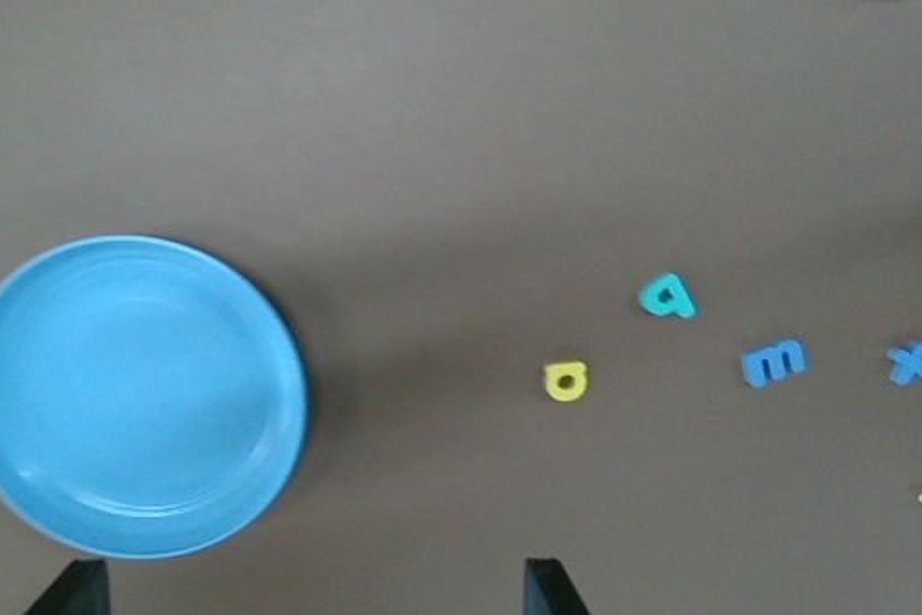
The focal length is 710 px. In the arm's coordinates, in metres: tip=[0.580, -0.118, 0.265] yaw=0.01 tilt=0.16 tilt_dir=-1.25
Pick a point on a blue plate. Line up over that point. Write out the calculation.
Blue plate: at (129, 381)
Spot straight below the gripper: (324, 308)
Gap right in the image ≈ -0.118 m
Gap up in the image ≈ -0.040 m
Image right, in the arm's axes = (cos(yaw), sin(yaw)) = (cos(0.01), sin(0.01)) = (1.000, 0.010)
Image up, in the arm's axes = (-sin(yaw), cos(yaw)) = (-0.010, 1.000)
Move = gap right × image right + gap up × image up = -0.118 × (1.000, 0.010) + (-0.040) × (-0.010, 1.000) = (-0.118, -0.041) m
New position = tip + move = (0.580, -0.118) + (-0.118, -0.041) = (0.462, -0.159) m
Length of the move = √((-0.118)² + (-0.041)²) = 0.125 m
Already lined up (within 0.02 m)? 0.125 ≥ 0.02, so no
